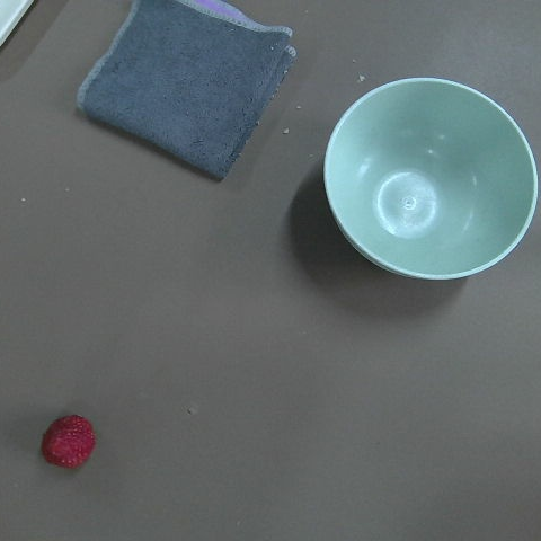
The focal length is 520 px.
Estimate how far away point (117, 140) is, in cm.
38.9
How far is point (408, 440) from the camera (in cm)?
34.8
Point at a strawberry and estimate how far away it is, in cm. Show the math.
Pixel: (70, 441)
Endpoints: (44, 432), (94, 449)
Apparent size = sqrt((94 - 44)^2 + (449 - 432)^2) = 53 px
Physical size: about 3.2 cm
Distance = focal length * physical size / apparent size = 520 * 3.2 / 53 = 31.4 cm
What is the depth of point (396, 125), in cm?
36.3
